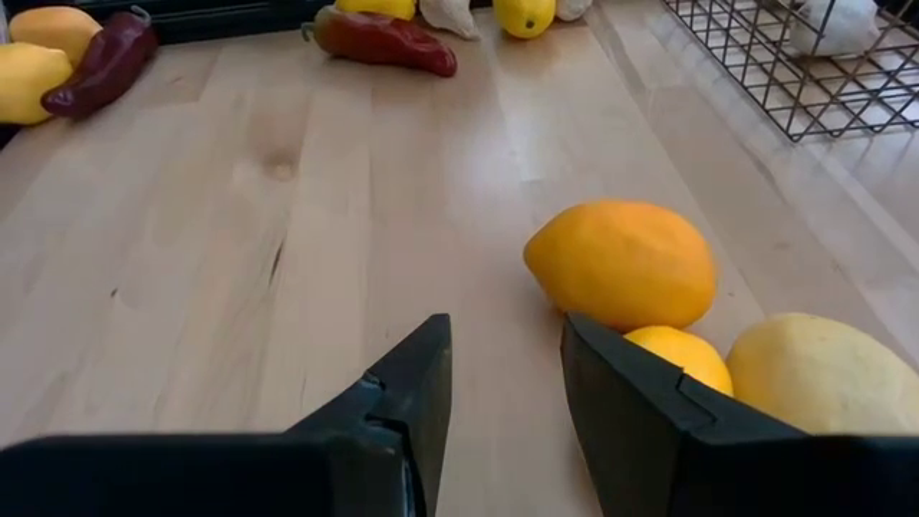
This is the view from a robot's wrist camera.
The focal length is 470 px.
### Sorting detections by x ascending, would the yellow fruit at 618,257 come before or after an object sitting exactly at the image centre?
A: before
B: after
B

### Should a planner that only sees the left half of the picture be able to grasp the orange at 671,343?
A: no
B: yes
A

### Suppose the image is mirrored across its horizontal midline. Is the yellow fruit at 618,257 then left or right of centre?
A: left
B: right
B

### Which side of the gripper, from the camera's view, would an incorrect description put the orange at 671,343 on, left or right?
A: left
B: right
A

